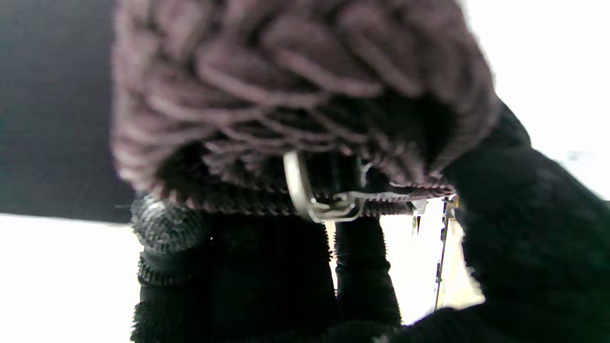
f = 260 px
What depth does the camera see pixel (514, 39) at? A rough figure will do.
16cm

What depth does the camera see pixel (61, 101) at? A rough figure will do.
12cm

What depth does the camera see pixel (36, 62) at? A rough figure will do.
11cm

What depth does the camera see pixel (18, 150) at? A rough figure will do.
11cm

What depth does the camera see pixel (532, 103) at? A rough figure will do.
23cm

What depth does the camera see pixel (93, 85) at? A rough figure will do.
12cm

